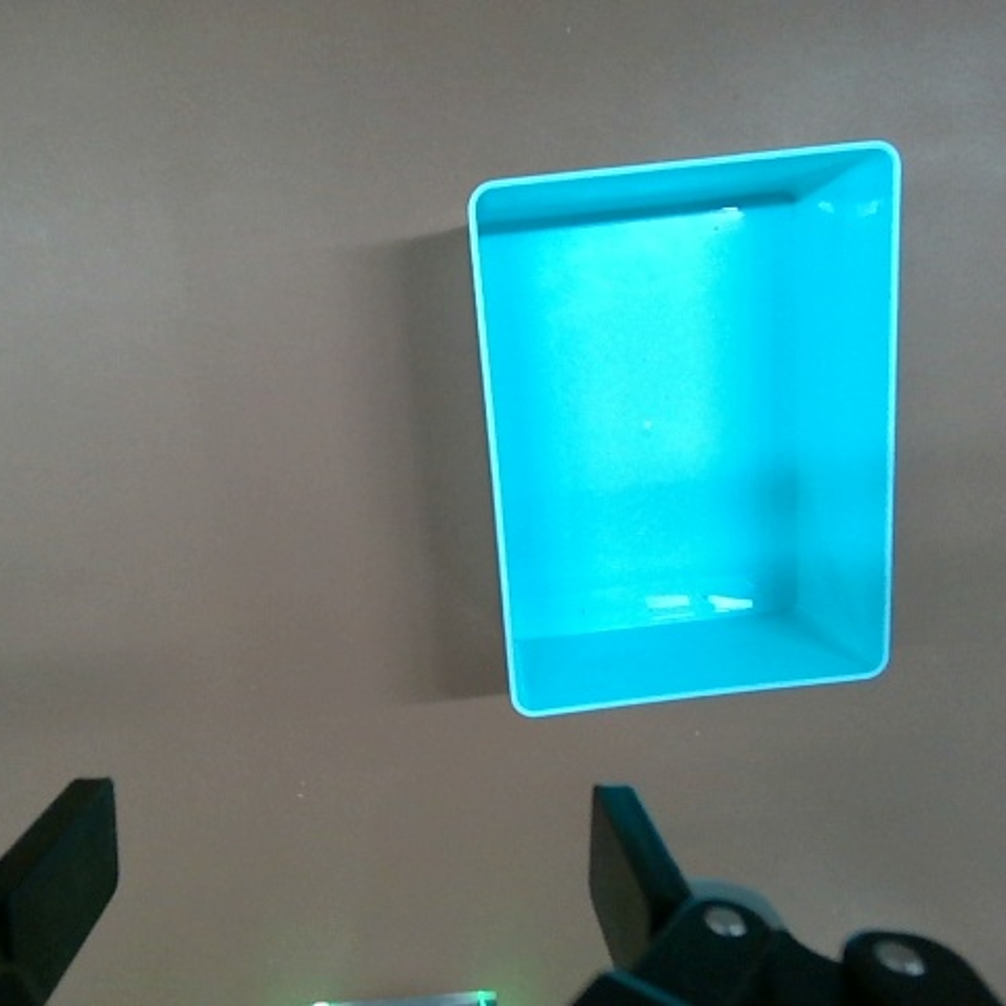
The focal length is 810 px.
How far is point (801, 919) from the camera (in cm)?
66.5
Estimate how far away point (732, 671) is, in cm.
52.8
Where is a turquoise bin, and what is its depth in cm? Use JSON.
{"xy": [688, 315], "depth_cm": 56.1}
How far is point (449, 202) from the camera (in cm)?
54.3
